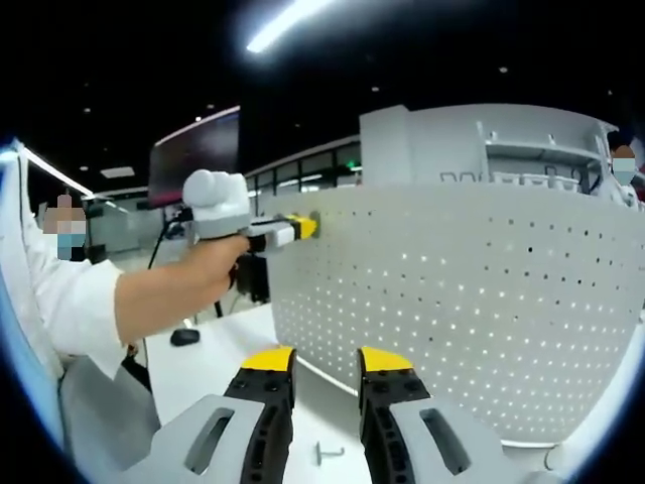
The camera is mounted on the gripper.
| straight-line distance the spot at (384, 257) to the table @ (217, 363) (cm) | 45.0 |
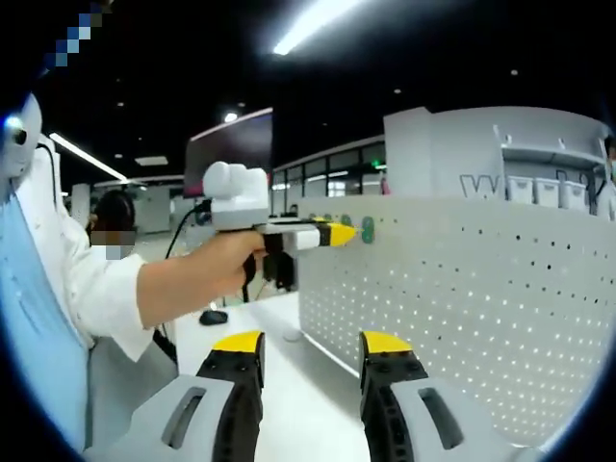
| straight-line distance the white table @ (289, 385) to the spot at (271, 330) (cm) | 22.1 |
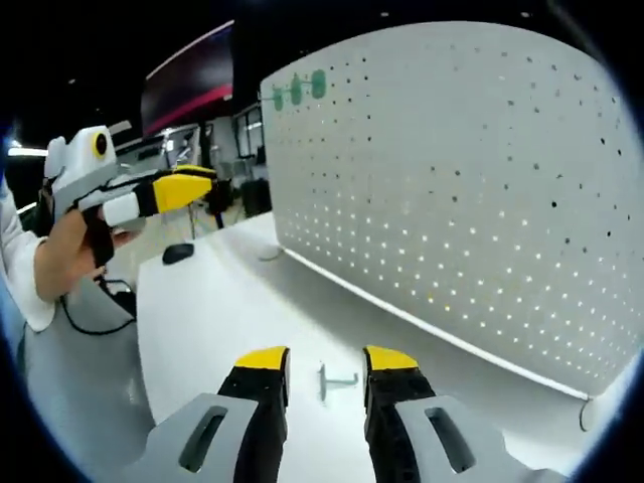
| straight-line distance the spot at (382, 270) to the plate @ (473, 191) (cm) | 15.7 |
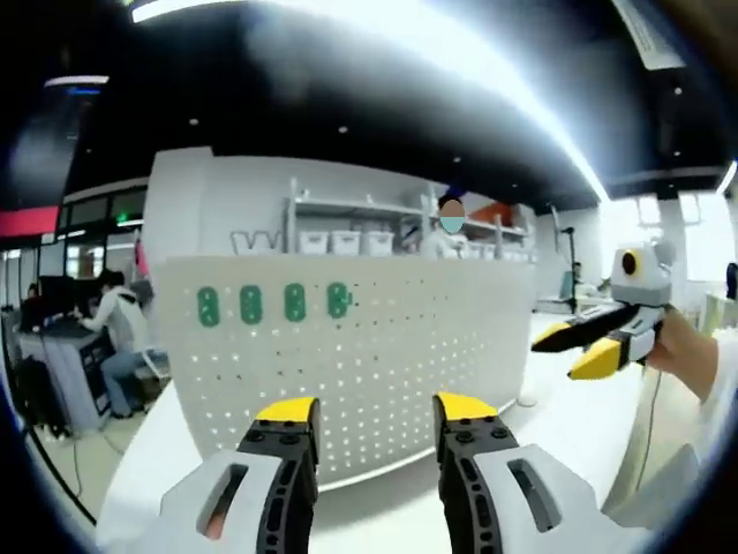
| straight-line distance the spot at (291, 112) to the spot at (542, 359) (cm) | 262.7 |
